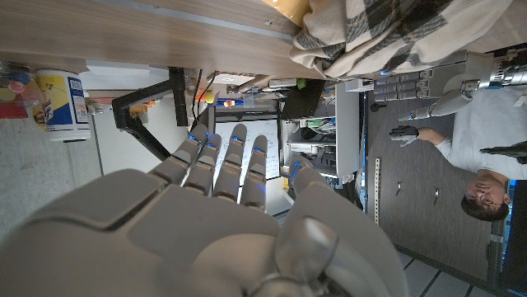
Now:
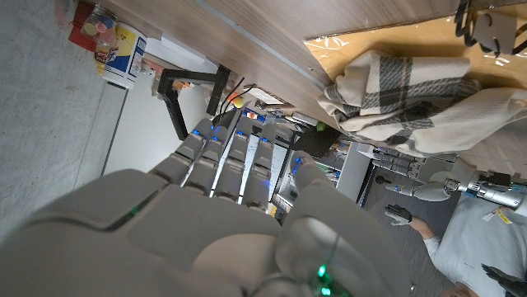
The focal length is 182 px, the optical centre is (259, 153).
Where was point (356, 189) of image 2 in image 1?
[356, 127]
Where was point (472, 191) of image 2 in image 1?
[495, 83]
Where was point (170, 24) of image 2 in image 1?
[85, 46]
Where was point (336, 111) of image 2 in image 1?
[316, 60]
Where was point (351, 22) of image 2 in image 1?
out of view
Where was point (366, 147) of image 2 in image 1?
[355, 82]
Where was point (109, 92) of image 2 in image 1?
[77, 148]
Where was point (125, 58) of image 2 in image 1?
[64, 108]
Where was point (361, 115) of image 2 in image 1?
[348, 50]
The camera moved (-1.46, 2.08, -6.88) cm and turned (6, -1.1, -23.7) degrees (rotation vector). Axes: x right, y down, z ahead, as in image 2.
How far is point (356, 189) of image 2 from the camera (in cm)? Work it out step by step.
In image 1: (356, 127)
Lens distortion: small
With the camera's turn undone = (356, 127) rotated by (-6, 1.1, 23.7) degrees = (359, 188)
Shift in x = 359 - 356 = 3 px, too small to triangulate
Depth ≈ 228.4 cm
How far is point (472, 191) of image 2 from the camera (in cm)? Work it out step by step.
In image 1: (495, 83)
Lens distortion: small, but non-square pixels can throw off triangulation
Depth ≈ 42.0 cm
